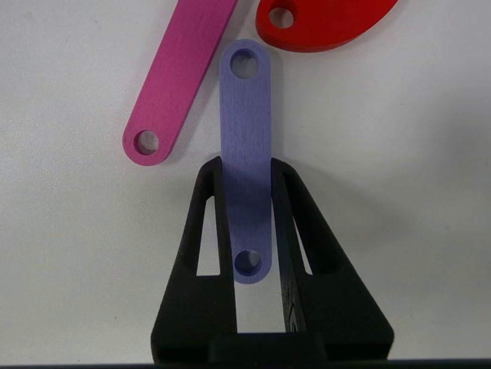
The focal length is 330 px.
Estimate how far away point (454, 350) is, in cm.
13.3
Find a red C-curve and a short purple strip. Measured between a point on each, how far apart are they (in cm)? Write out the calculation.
Red C-curve: at (324, 21), depth ≈ 11.4 cm
Short purple strip: at (245, 118), depth ≈ 11.2 cm
Offset across the image ≈ 4.4 cm
Depth offset = 11.4 − 11.2 = 0.2 cm
Straight-line distance = √(offset across the image² + depth offset²) = √(4.4² + 0.2²) = 4.4 cm
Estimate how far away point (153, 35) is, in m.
0.122
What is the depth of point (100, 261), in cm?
13.2
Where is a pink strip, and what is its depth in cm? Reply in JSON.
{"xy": [175, 83], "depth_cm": 11.7}
